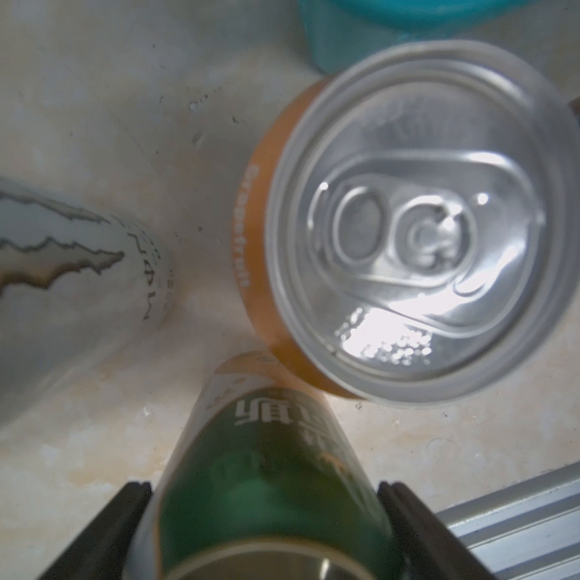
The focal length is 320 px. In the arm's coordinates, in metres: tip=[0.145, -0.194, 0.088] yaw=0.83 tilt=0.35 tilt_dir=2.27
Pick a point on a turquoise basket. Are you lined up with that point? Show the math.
Turquoise basket: pixel (415, 22)
Where the gripper would land: (247, 388)
Error right in the image ≈ 0.028 m
Error up in the image ≈ 0.101 m
Image right, in the arm's axes = (cos(yaw), sin(yaw)) = (cos(0.83), sin(0.83)) = (0.675, 0.738)
Image up, in the arm's axes = (-sin(yaw), cos(yaw)) = (-0.738, 0.675)
Move = error right × image right + error up × image up = 0.028 × (0.675, 0.738) + 0.101 × (-0.738, 0.675) = (-0.056, 0.089) m
New position = tip + move = (0.145, -0.194) + (-0.056, 0.089) = (0.089, -0.105) m
Distance to move = √((-0.056)² + 0.089²) = 0.105 m
Lined up (within 0.02 m)? 0.105 ≥ 0.02, so no
